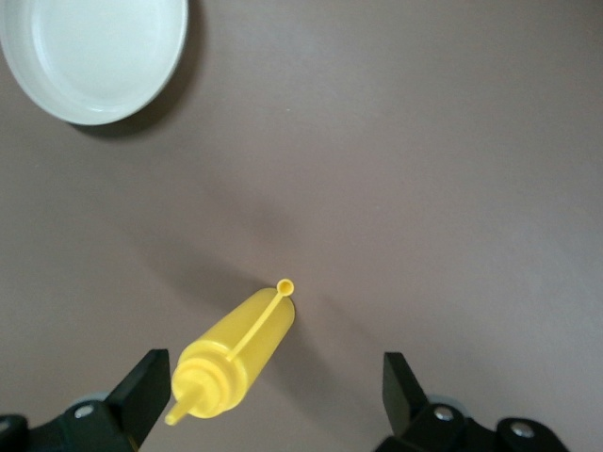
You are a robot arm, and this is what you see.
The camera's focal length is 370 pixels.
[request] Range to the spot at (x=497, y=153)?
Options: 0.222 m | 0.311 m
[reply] 0.311 m
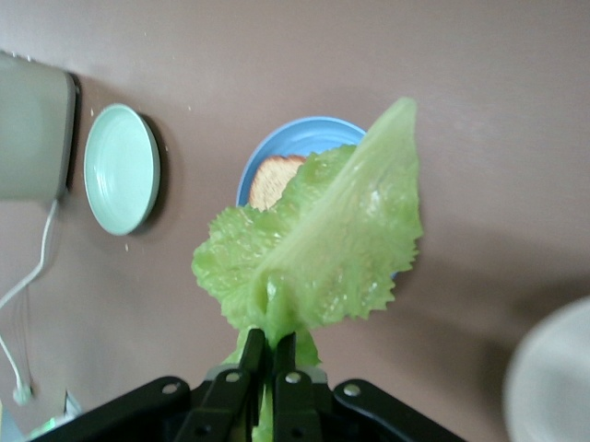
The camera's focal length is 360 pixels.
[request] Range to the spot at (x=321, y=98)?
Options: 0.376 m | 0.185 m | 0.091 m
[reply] 0.376 m
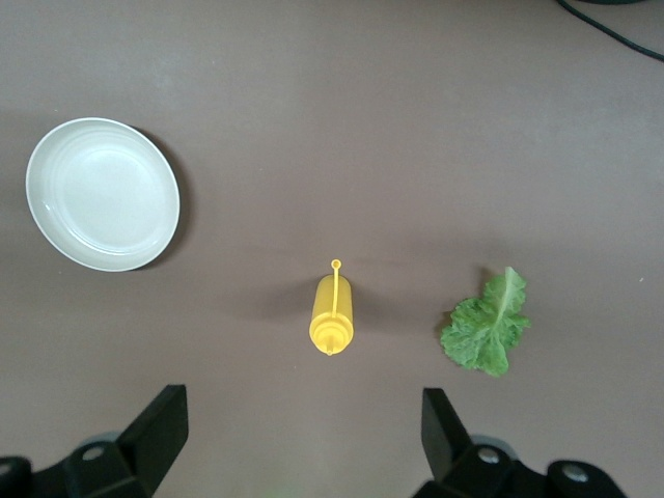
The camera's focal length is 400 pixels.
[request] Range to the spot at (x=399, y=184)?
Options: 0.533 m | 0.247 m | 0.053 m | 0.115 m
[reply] 0.533 m
